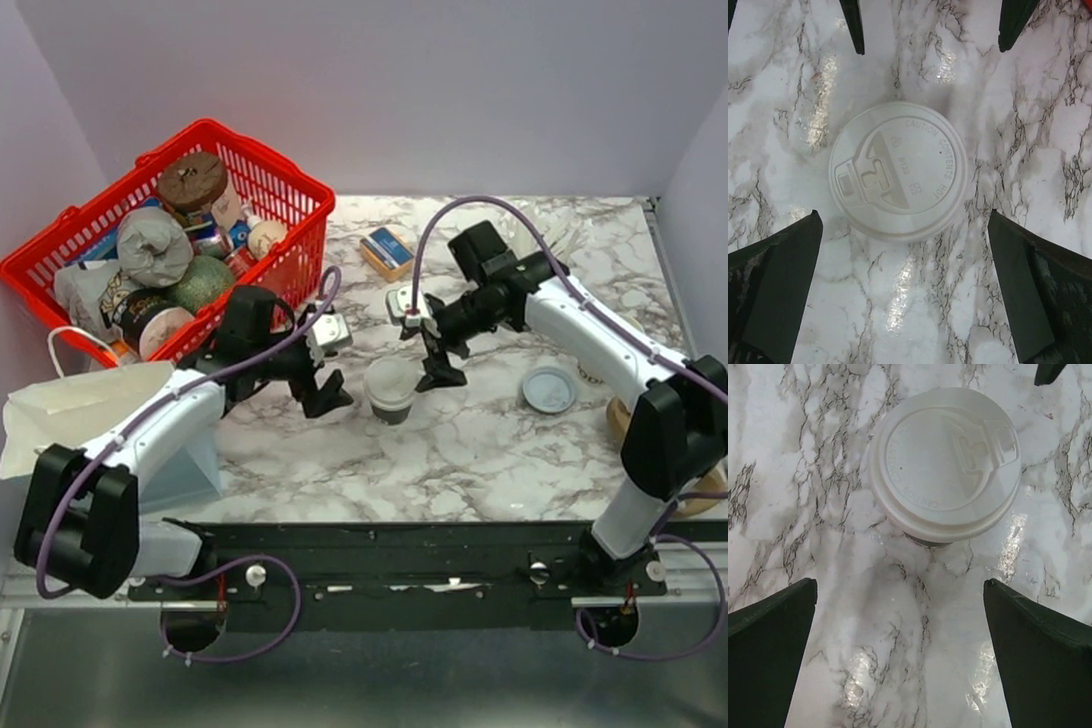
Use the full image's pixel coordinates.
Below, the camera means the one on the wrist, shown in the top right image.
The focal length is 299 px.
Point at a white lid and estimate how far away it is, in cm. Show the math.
Location: (899, 171)
Opposite edges: (830, 156), (965, 186)
Size in the image = √((965 − 830)² + (186 − 156)²) = 138 px
Actual size ≈ 8.1 cm
Distance from the camera = focal length × actual size ÷ size in the image = 299 × 8.1 ÷ 138 = 17.6 cm
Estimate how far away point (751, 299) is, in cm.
8.7
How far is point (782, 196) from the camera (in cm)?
29.1
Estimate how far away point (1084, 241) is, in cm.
31.5
